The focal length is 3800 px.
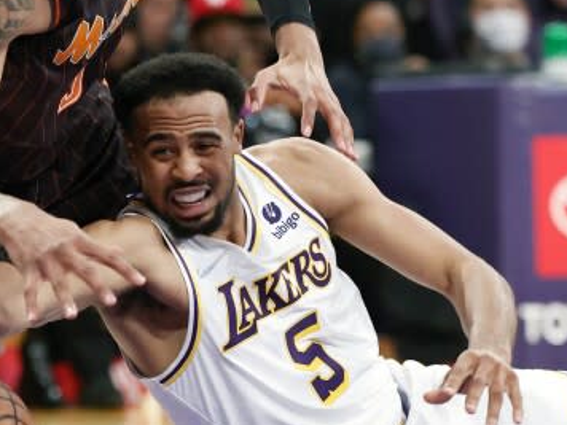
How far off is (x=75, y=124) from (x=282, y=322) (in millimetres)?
618

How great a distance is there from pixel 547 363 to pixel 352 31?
236 centimetres

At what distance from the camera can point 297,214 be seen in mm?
7615

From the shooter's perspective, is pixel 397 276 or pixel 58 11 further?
pixel 397 276

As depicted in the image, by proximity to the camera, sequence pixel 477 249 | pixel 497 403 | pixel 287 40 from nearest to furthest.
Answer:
pixel 497 403
pixel 287 40
pixel 477 249

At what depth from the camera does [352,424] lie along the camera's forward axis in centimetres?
724

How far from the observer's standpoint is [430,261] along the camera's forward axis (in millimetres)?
7666

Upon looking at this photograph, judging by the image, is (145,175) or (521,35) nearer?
(145,175)

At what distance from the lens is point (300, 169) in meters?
7.80

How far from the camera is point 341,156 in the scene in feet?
25.9

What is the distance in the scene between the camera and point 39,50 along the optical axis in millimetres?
7059

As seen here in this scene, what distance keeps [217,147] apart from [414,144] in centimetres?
755

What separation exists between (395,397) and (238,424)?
1.33 ft

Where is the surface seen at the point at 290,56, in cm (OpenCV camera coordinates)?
(1, -32, 781)

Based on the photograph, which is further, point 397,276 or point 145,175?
point 397,276

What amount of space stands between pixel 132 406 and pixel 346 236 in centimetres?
755

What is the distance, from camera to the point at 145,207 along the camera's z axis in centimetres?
750

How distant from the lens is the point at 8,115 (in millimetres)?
7221

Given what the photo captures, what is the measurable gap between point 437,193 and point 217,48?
1249mm

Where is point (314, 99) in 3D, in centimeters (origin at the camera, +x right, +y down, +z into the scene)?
(6, -22, 753)

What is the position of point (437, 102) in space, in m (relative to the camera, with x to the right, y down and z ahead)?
(0.60, -0.43, 14.79)

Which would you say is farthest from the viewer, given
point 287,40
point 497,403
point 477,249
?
point 477,249

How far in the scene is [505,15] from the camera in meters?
15.7
